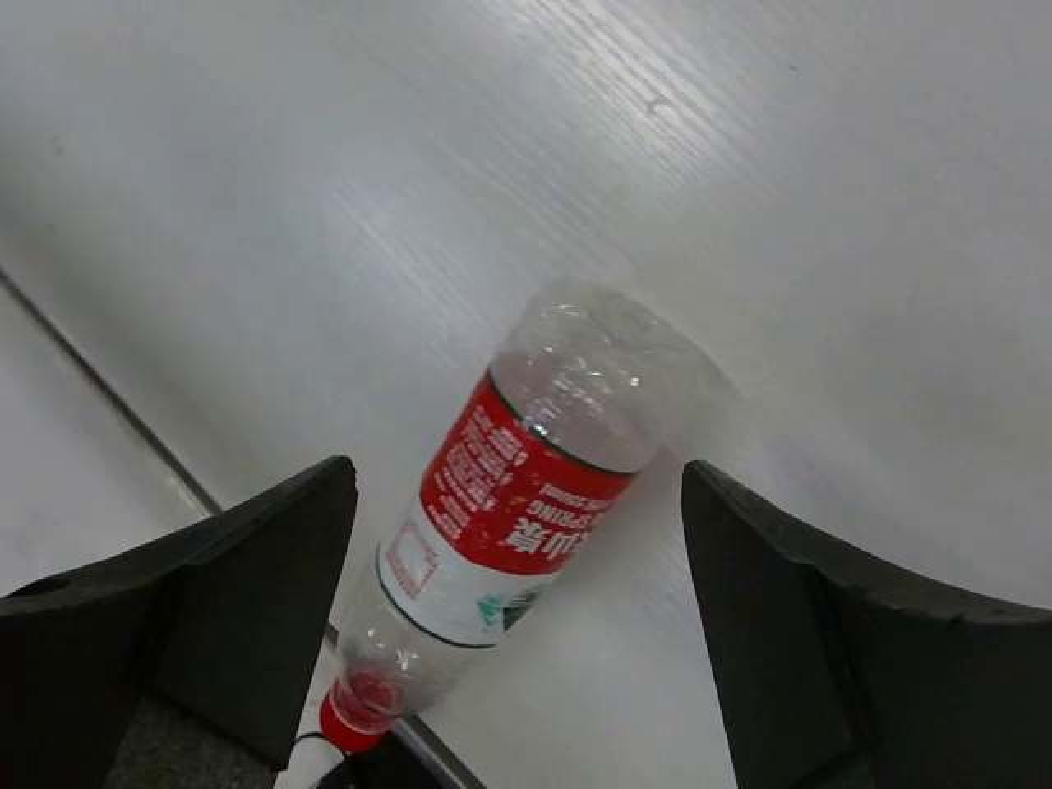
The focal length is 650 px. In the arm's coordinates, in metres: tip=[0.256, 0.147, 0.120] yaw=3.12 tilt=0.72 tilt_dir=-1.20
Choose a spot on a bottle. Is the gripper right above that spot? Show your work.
Bottle: pixel (535, 510)
Where the gripper would land: (577, 417)
Error right in the picture: about -0.011 m
Error up in the picture: about -0.030 m
Picture right, in the arm's axes = (cos(yaw), sin(yaw)) = (cos(3.12), sin(3.12)) = (-1.000, 0.022)
Picture up, in the arm's axes = (-sin(yaw), cos(yaw)) = (-0.022, -1.000)
Move = error right * picture right + error up * picture up = -0.011 * (-1.000, 0.022) + (-0.030) * (-0.022, -1.000) = (0.012, 0.030) m
New position = tip + move = (0.256, 0.147) + (0.012, 0.030) = (0.268, 0.177) m
Distance to move = sqrt(0.012^2 + 0.030^2) = 0.032 m
Lined up (within 0.02 m)? 0.032 >= 0.02, so no
